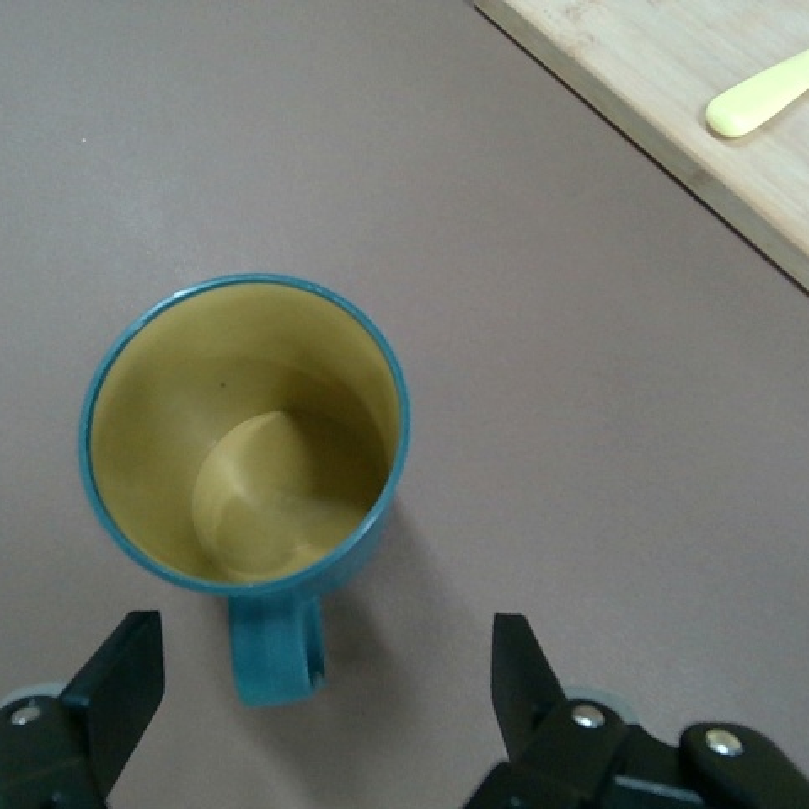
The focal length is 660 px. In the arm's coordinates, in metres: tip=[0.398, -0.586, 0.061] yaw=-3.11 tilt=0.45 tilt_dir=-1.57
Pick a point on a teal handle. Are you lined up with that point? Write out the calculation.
Teal handle: pixel (278, 648)
Spot straight below the gripper: (330, 658)
Gap right in the image: about -0.012 m
Gap up in the image: about 0.002 m
Image right, in the arm's axes = (cos(yaw), sin(yaw)) = (cos(-3.11), sin(-3.11)) = (-1.000, -0.032)
Image up, in the arm's axes = (-sin(yaw), cos(yaw)) = (0.032, -1.000)
Move = gap right * image right + gap up * image up = -0.012 * (-1.000, -0.032) + 0.002 * (0.032, -1.000) = (0.012, -0.002) m
Target = tip + move = (0.398, -0.586) + (0.012, -0.002) = (0.410, -0.588) m
Distance to move = sqrt(0.012^2 + (-0.002)^2) = 0.012 m
Lined up (within 0.02 m)? 0.012 < 0.02, so yes
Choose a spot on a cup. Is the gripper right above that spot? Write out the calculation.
Cup: pixel (245, 430)
Spot straight below the gripper: (330, 658)
Gap right in the image: about -0.036 m
Gap up in the image: about 0.085 m
Image right, in the arm's axes = (cos(yaw), sin(yaw)) = (cos(-3.11), sin(-3.11)) = (-1.000, -0.032)
Image up, in the arm's axes = (-sin(yaw), cos(yaw)) = (0.032, -1.000)
Move = gap right * image right + gap up * image up = -0.036 * (-1.000, -0.032) + 0.085 * (0.032, -1.000) = (0.039, -0.084) m
Target = tip + move = (0.398, -0.586) + (0.039, -0.084) = (0.437, -0.670) m
Distance to move = sqrt(0.039^2 + (-0.084)^2) = 0.093 m
Lined up (within 0.02 m)? 0.093 >= 0.02, so no
